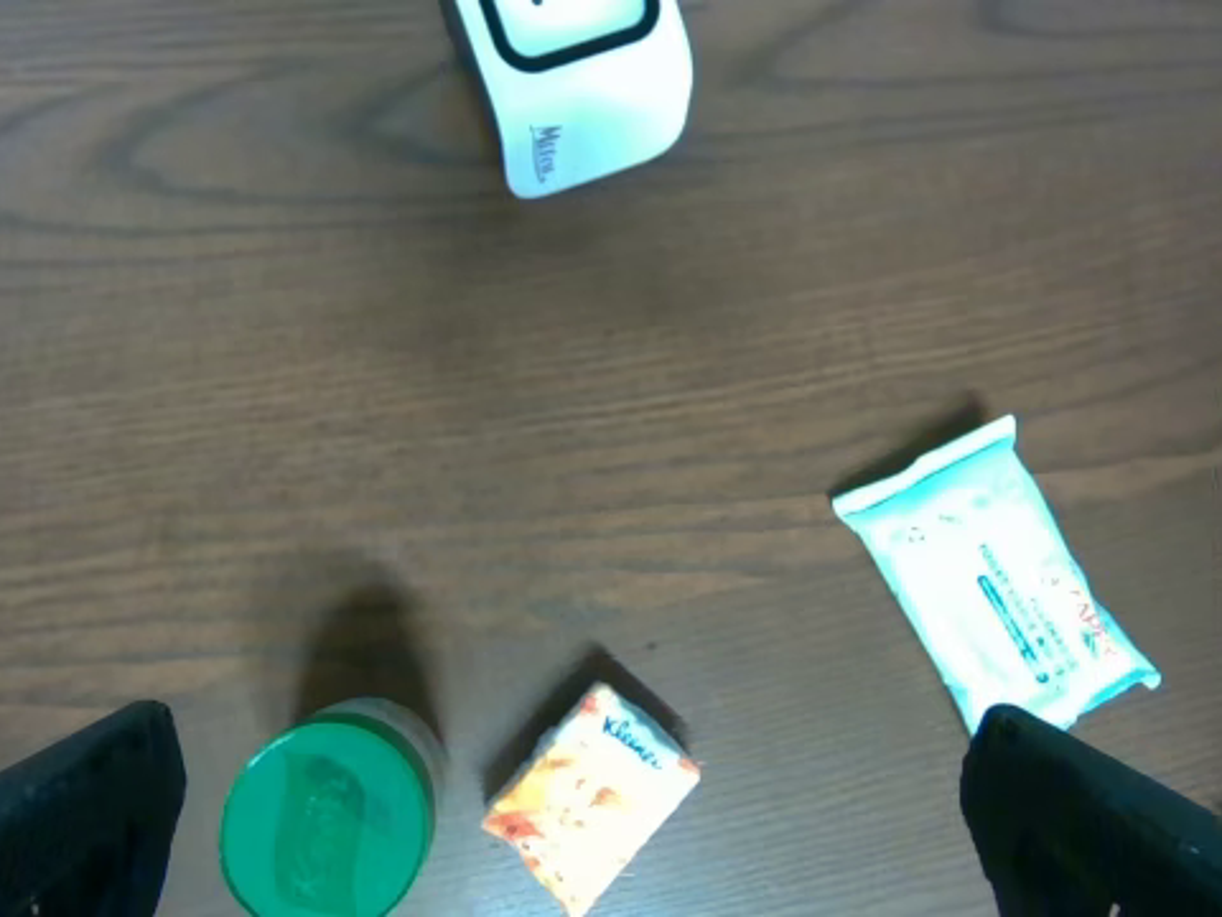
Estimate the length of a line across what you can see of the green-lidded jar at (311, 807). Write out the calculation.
Real size ~ 6.5 cm
Edges: (225, 807), (436, 807)
Apparent size = 436 - 225 = 211 px
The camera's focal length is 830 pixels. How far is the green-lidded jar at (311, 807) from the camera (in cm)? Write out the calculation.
Depth = focal length * real size / apparent size = 830 * 6.5 / 211 = 25.6 cm
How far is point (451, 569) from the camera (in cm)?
35.7
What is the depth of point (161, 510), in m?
0.35
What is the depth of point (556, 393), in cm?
37.5
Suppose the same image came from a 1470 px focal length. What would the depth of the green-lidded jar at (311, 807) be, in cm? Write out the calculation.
Depth = focal length * real size / apparent size = 1470 * 6.5 / 211 = 45.3 cm
